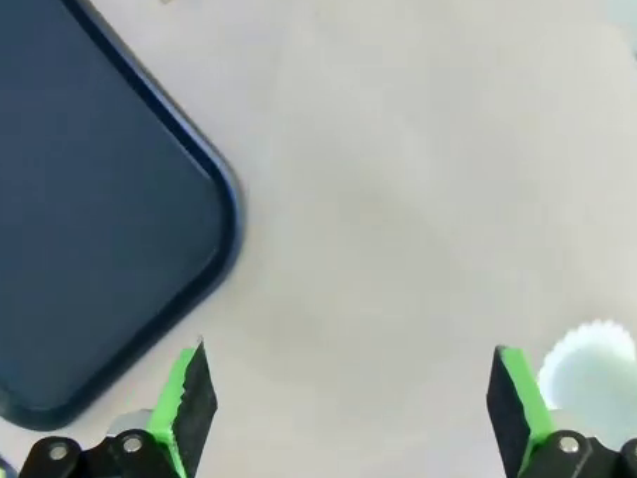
Q: Tell me the distance from the viewpoint to the spot at (463, 283). (in cm)
A: 33.8 cm
Q: What distance is the spot at (369, 208) from the camera at? (in cm)
A: 32.5 cm
Q: Work out how far the spot at (83, 435) is from the spot at (622, 374). (in cm)
A: 38.7 cm
